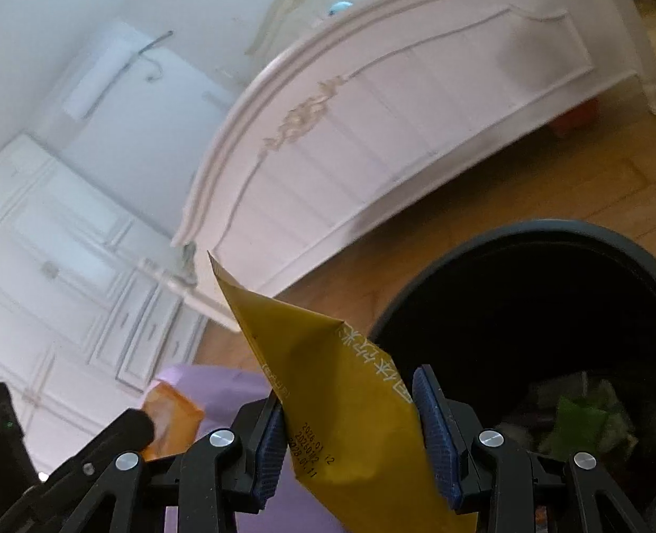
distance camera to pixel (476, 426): 0.08 metres
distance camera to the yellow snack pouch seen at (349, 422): 0.09 metres
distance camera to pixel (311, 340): 0.10 metres
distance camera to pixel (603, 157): 0.64 metres
